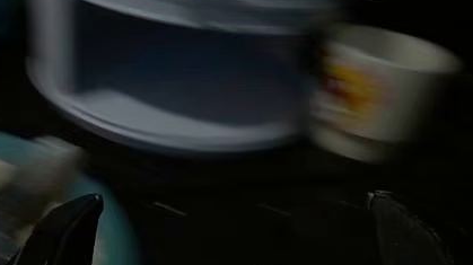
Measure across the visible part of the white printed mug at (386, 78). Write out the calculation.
Actual size ≈ 10.6 cm
Endpoints: (364, 161), (399, 33)
Size in pixels = √((399 - 364)² + (161 - 33)²) = 133 px
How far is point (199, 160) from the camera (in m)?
0.318
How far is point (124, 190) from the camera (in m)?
0.272
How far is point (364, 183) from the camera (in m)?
0.328
